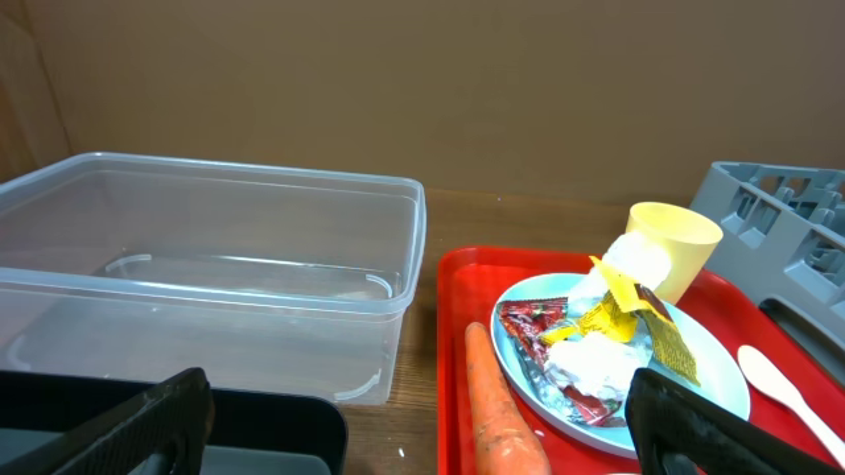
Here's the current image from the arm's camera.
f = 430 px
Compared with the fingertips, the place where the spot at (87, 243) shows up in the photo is higher.
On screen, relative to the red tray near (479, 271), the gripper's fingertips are lower.
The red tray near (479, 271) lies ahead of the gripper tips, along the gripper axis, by 31.0 cm.
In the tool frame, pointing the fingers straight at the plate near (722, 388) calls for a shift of 21.6 cm to the right and 15.9 cm down.
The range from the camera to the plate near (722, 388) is 30.5 cm.
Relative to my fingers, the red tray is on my right.
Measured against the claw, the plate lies right.
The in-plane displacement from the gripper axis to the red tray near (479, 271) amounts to 5.8 cm to the right and 15.1 cm down.
